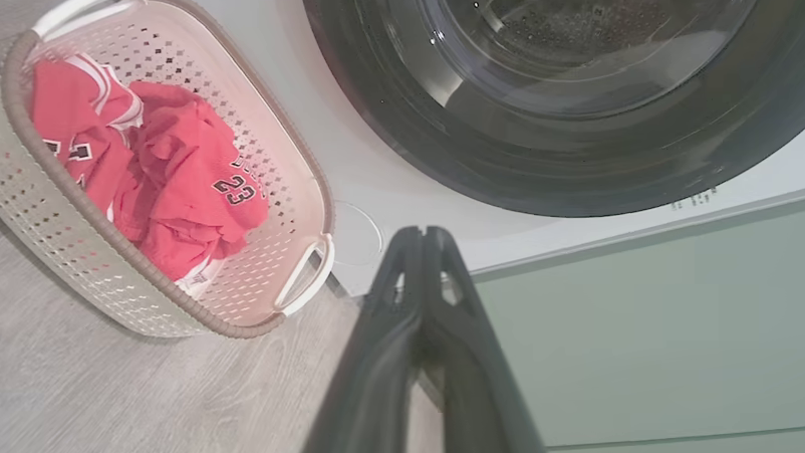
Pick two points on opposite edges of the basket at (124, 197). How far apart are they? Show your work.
Actual size ≈ 26.0 cm
Endpoints: (42, 259), (266, 91)
Size in pixels = √((266 - 42)² + (259 - 91)²) = 280 px
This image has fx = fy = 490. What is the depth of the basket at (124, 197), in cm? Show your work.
Depth = focal length · actual size / size in pixels = 490 · 26.0 / 280 = 45.5 cm
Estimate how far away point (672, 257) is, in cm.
60.1
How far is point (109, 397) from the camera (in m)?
0.455
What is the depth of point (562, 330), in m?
0.715
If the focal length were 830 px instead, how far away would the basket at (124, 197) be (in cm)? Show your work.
Depth = focal length · actual size / size in pixels = 830 · 26.0 / 280 = 77.1 cm
